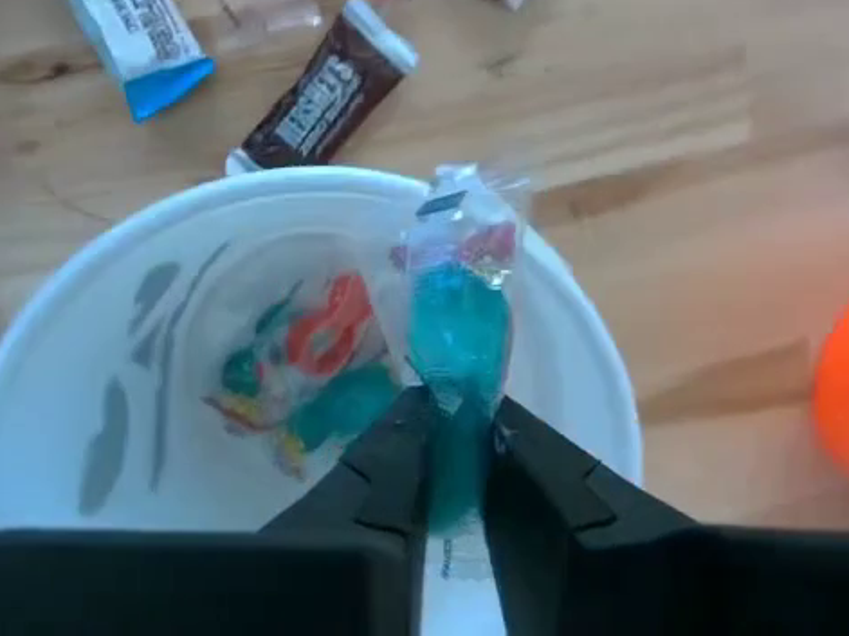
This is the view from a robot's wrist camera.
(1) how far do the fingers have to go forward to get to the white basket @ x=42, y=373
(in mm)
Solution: 24
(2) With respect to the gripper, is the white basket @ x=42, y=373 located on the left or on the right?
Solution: left
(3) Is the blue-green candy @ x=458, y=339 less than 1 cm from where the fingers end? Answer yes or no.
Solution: No
